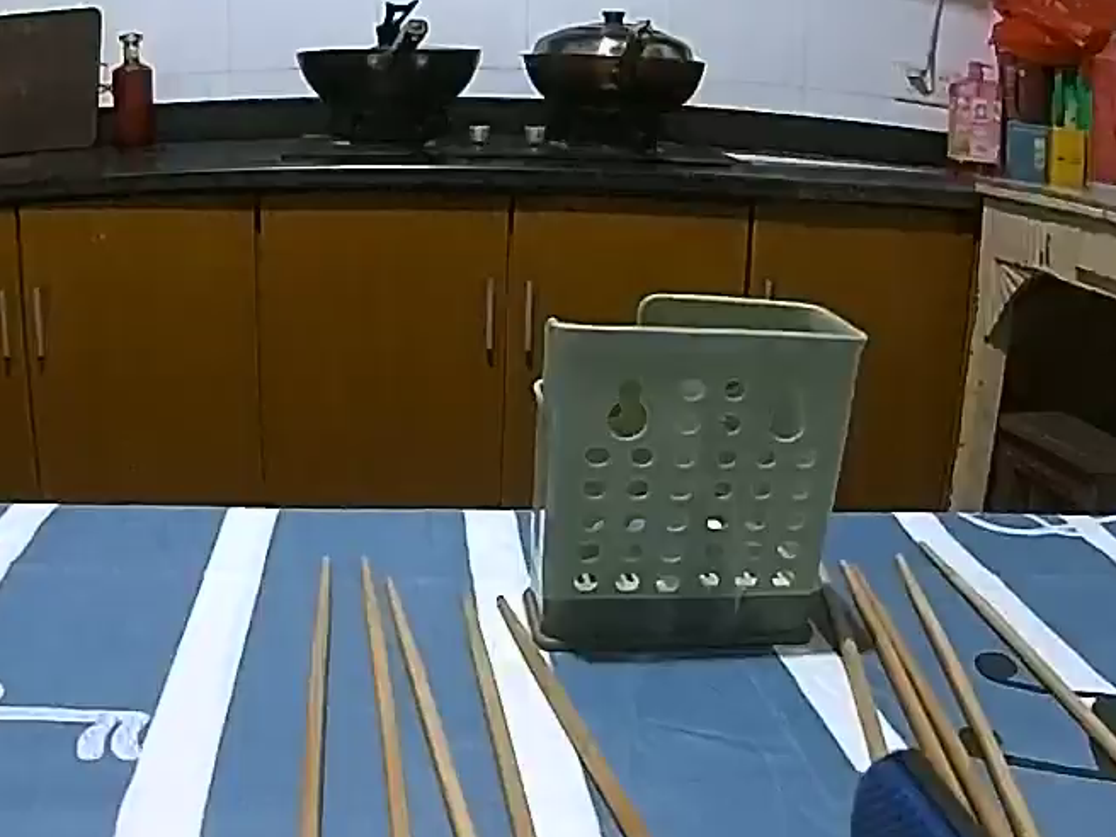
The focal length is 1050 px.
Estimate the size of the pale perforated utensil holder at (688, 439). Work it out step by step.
Real span ≈ 15.7 cm
Opposite edges: (687, 648), (703, 296)
Apparent span = √((703 − 687)² + (648 − 296)²) = 352 px
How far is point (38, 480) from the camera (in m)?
1.650
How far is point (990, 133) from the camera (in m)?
1.909
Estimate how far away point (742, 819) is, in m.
0.332
